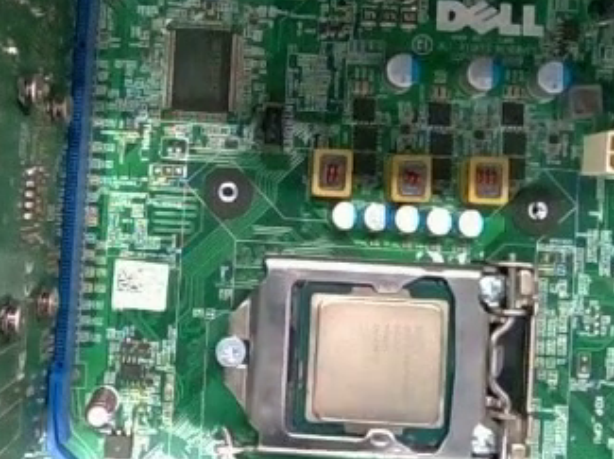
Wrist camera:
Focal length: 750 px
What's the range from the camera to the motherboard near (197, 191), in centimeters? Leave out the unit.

17.9

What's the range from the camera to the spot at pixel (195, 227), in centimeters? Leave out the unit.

17.9

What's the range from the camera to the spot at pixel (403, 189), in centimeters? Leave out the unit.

17.7

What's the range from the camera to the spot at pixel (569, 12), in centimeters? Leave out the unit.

18.6

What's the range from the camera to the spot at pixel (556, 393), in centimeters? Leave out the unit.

18.9

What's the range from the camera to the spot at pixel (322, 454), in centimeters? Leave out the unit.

17.9

